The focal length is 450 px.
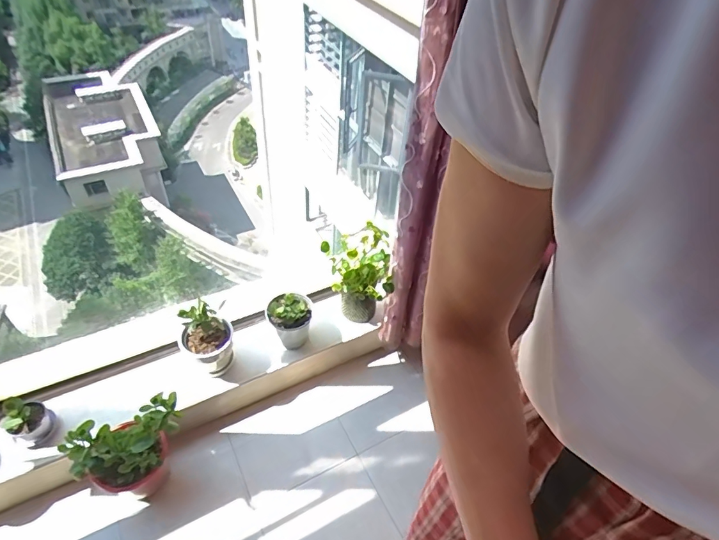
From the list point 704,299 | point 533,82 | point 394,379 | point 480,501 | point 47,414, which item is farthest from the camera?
point 394,379

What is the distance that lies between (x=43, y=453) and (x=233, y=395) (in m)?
0.444

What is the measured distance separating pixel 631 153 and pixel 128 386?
1.270m

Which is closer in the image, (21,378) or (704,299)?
(704,299)

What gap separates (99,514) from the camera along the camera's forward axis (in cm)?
108.8

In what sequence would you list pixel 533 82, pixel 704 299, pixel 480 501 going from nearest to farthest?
pixel 704 299 → pixel 533 82 → pixel 480 501

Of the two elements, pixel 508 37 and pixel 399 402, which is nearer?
pixel 508 37

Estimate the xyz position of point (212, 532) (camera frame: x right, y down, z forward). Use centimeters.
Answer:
(-35.5, 63.3, 107.7)

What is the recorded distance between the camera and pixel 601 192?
0.626 ft

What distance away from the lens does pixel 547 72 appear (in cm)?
19.0

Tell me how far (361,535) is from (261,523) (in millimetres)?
248

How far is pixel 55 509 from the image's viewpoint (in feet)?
3.567

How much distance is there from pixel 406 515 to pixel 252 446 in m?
0.445

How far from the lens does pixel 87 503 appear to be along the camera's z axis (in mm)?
1106

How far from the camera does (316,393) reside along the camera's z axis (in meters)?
1.354

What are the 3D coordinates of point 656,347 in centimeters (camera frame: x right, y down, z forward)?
(13.1, 3.4, 19.7)

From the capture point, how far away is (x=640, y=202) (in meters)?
0.179

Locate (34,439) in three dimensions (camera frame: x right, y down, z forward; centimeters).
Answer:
(-76.7, 40.0, 105.4)

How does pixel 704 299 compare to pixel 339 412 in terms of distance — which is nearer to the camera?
pixel 704 299

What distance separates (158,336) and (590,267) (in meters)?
1.268

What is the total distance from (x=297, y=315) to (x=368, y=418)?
37.7 cm

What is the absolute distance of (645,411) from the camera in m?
0.235

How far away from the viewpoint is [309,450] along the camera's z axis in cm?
124.0
